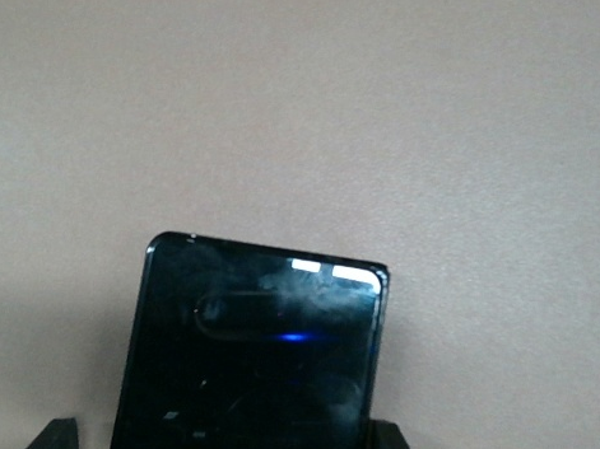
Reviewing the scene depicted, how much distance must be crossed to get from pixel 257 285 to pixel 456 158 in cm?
7.4

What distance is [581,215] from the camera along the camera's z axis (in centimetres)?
15.5

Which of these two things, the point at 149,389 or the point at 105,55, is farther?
the point at 105,55

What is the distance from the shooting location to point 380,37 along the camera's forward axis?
164mm

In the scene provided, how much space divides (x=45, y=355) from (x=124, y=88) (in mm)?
92

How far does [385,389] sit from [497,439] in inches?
1.39

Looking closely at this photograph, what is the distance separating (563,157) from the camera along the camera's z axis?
0.158 metres

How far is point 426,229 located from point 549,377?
0.056 metres

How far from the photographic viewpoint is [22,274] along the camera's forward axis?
0.155 metres

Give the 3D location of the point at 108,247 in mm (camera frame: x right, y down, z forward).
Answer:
(-62, 7, 156)

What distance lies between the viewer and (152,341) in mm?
135

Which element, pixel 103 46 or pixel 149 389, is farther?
pixel 103 46

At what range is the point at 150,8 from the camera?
6.60 inches

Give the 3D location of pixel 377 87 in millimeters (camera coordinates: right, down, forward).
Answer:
(24, -44, 162)

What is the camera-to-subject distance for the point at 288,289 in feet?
0.449

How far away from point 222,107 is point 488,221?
0.299 ft

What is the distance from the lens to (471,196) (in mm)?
156

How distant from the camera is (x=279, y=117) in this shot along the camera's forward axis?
161 mm

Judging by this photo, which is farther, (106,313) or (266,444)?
(106,313)

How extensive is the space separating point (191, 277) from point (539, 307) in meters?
0.103

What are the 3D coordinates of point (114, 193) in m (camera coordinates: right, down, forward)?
(-0.061, -0.010, 0.158)
